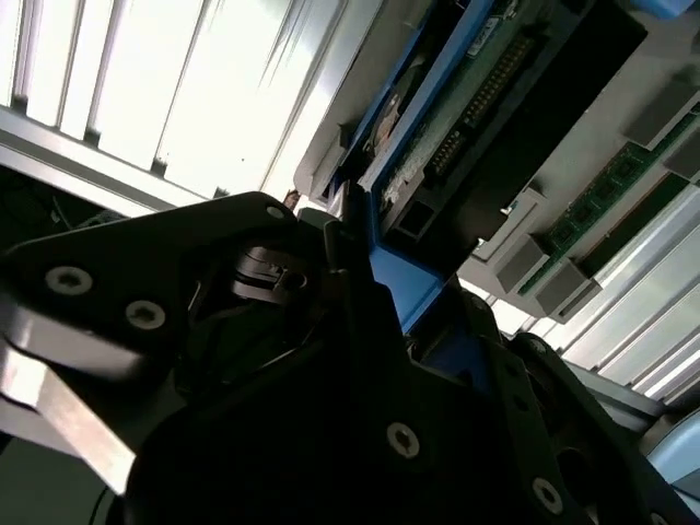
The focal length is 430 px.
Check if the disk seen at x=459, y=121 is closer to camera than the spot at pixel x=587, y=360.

yes

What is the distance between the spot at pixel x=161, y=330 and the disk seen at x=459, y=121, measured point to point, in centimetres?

about 8.2 centimetres

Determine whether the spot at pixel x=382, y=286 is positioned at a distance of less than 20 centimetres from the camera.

yes

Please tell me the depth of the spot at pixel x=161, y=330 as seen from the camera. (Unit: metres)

about 0.067 metres

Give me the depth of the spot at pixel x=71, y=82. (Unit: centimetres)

about 23.4 centimetres

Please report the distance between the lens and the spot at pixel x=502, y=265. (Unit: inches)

about 11.2 inches

